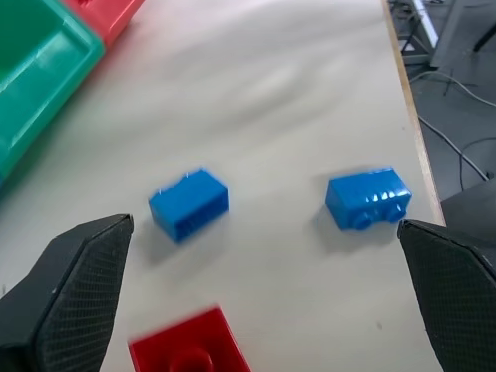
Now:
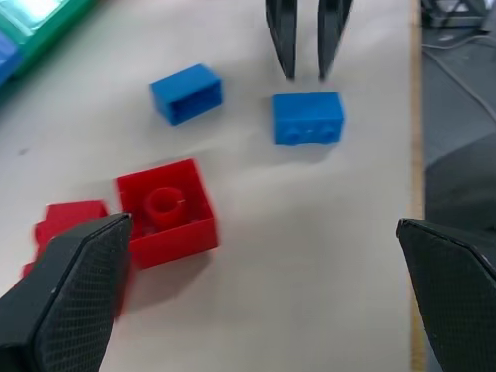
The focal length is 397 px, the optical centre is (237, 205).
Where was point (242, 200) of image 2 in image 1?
[276, 341]
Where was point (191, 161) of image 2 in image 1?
[219, 311]
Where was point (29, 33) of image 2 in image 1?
[7, 151]
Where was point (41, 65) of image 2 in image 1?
[18, 175]
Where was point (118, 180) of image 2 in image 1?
[133, 347]
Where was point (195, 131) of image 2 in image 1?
[206, 250]
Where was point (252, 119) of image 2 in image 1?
[267, 230]
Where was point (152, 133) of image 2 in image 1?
[157, 256]
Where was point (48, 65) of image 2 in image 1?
[26, 175]
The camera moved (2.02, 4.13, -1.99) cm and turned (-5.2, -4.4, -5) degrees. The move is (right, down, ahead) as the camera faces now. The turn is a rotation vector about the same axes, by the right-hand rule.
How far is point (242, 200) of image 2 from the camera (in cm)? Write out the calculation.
In image 1: (276, 341)
Lens distortion: small
Corrected for the turn = (276, 341) rotated by (5.2, 4.4, 5) degrees = (295, 307)
Parallax in y = 307 - 200 = 107 px
Pixels from centre = 307 - 205 = 102 px
Depth = (focal length * move down - pixels from centre * move ahead) / parallax = (397 * 4.13 - 102 * (-1.99)) / 107 = (1639.61 - (-202.98)) / 107 = 1842.59 / 107 = 17.2 cm
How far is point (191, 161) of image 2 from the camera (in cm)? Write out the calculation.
In image 1: (219, 311)
Lens distortion: small
Corrected for the turn = (219, 311) rotated by (5.2, 4.4, 5) degrees = (242, 273)
Parallax in y = 273 - 161 = 112 px
Pixels from centre = 273 - 205 = 68 px
Depth = (focal length * move down - pixels from centre * move ahead) / parallax = (397 * 4.13 - 68 * (-1.99)) / 112 = (1639.61 - (-135.32)) / 112 = 1774.93 / 112 = 15.8 cm
